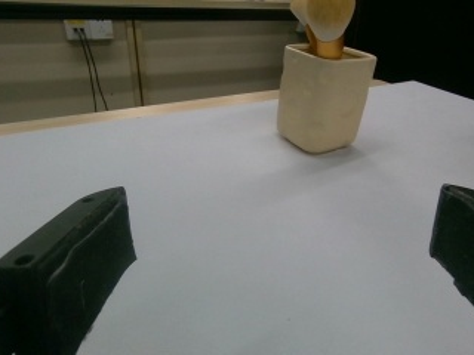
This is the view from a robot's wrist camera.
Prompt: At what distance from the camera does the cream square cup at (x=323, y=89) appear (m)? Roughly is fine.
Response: 0.33 metres or so.

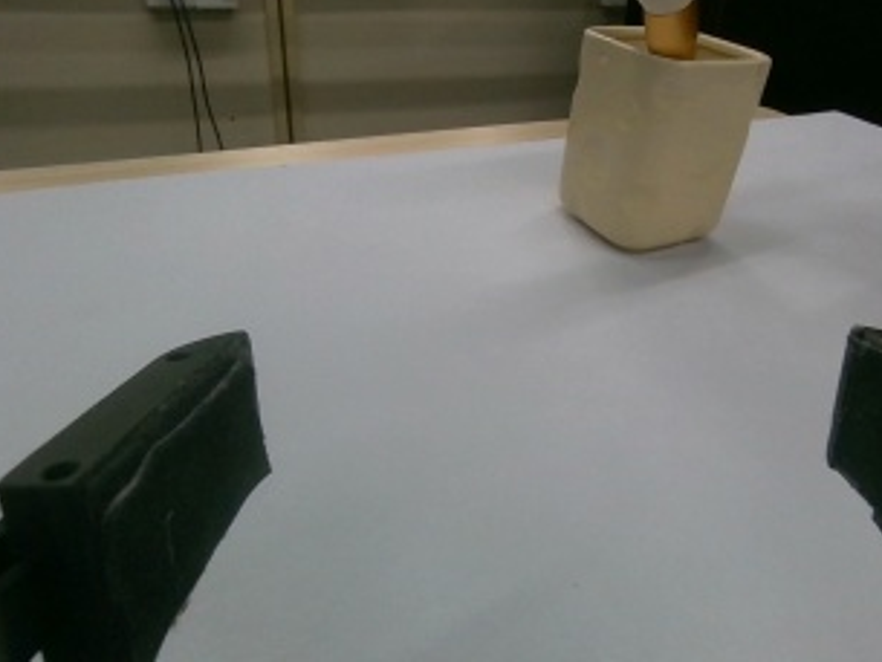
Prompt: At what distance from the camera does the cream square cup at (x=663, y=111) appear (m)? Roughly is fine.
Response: 0.31 metres or so.

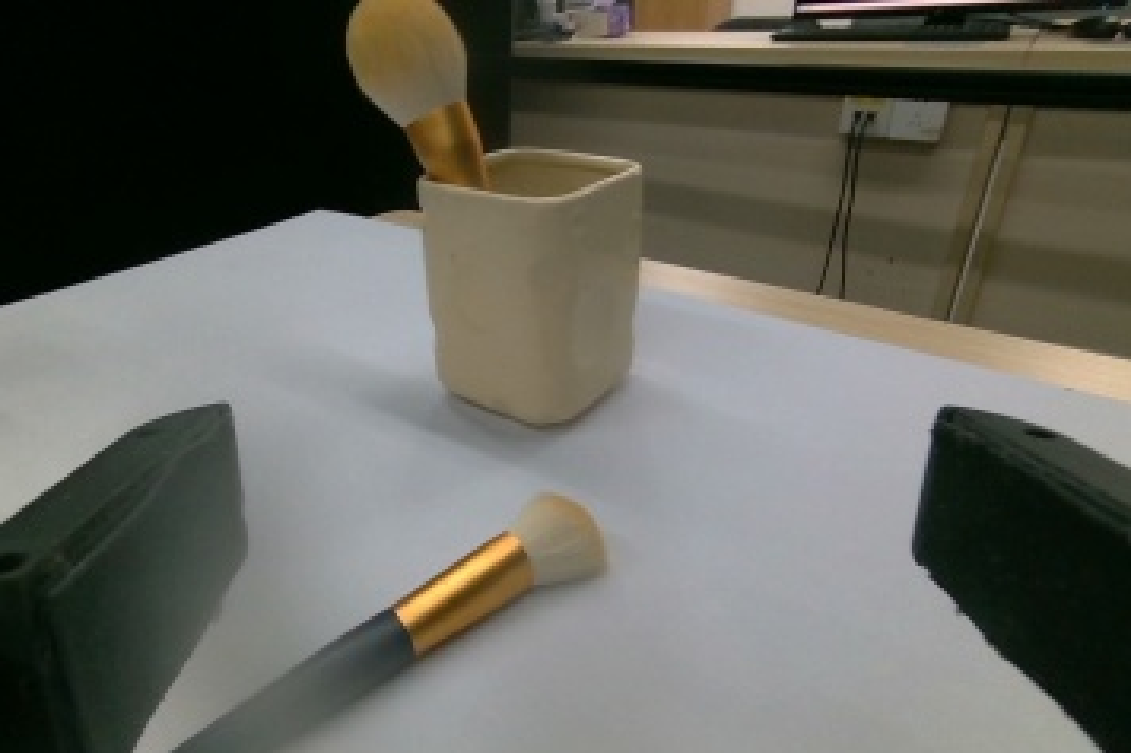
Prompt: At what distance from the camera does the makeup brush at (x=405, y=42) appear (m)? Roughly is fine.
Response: 0.27 metres or so.

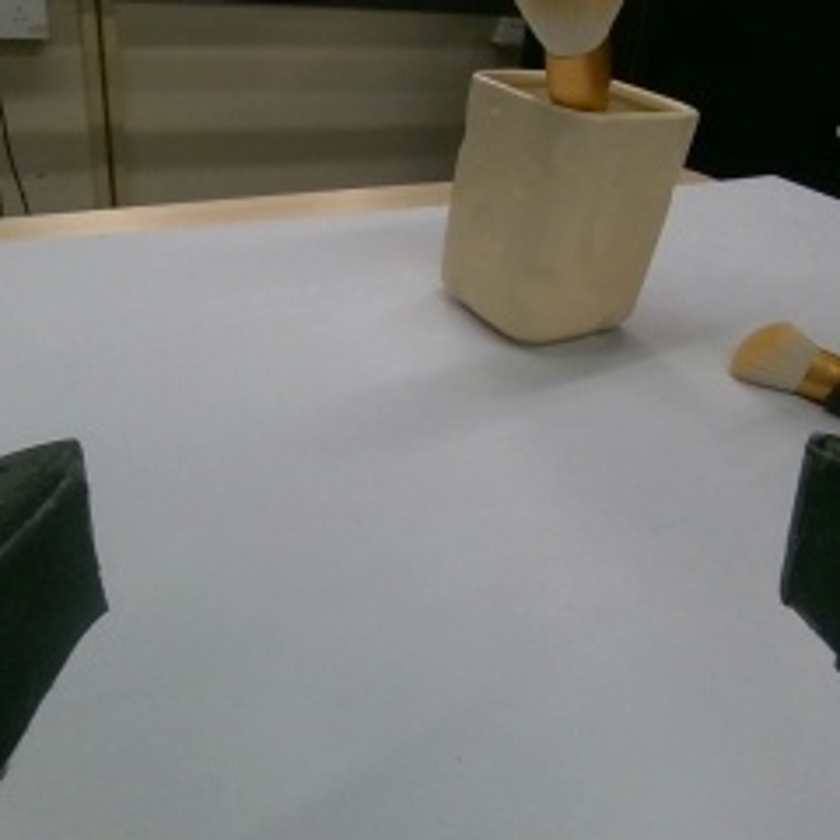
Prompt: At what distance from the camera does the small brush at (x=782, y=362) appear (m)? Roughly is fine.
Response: 0.35 metres or so.

